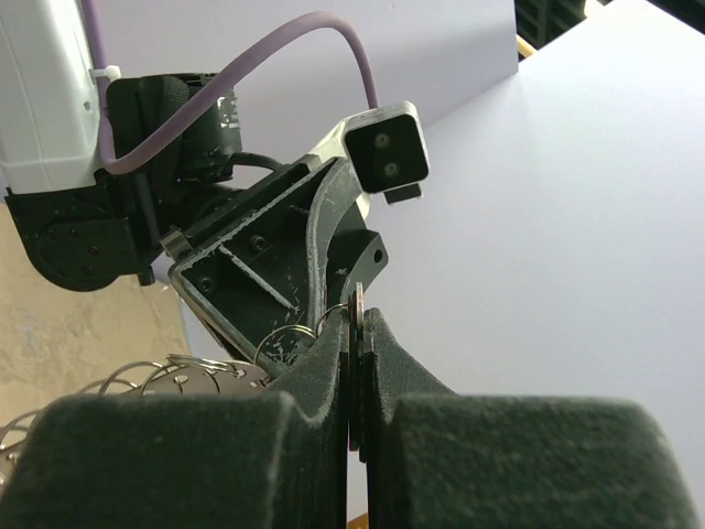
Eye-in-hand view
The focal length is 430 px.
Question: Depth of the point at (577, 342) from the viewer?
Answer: 69.7 centimetres.

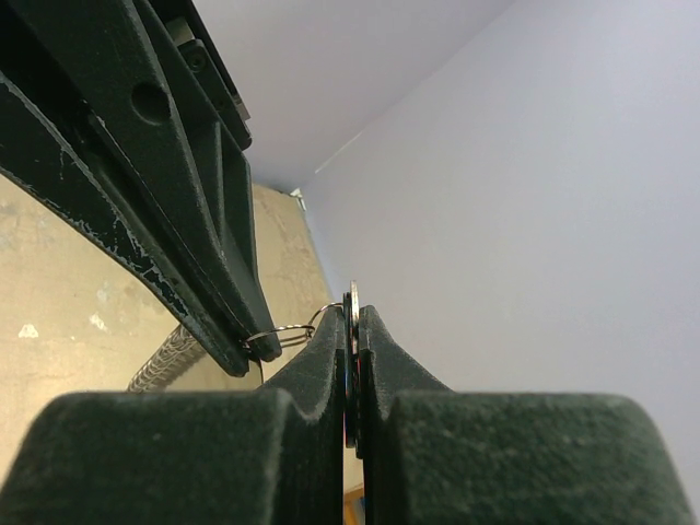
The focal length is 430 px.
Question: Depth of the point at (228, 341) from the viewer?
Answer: 12.6 centimetres.

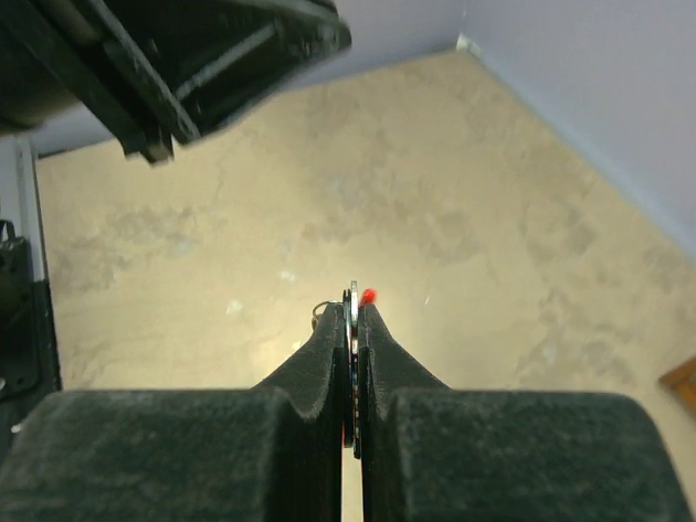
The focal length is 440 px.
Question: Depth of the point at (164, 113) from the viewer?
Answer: 16.6 centimetres.

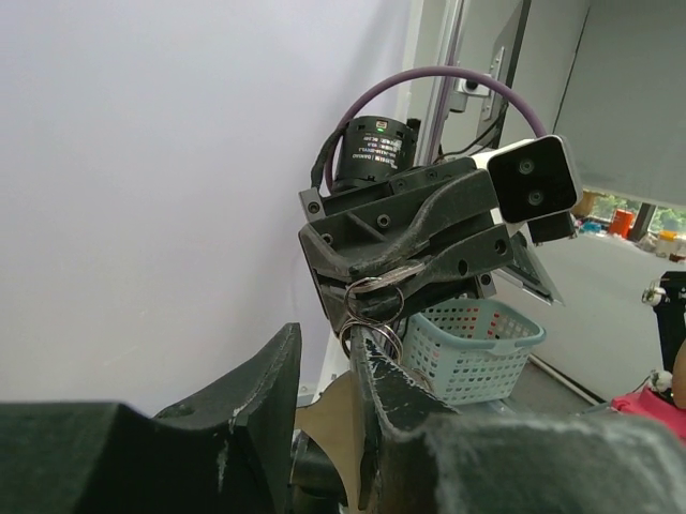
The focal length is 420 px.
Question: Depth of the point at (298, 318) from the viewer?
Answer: 83.0 centimetres.

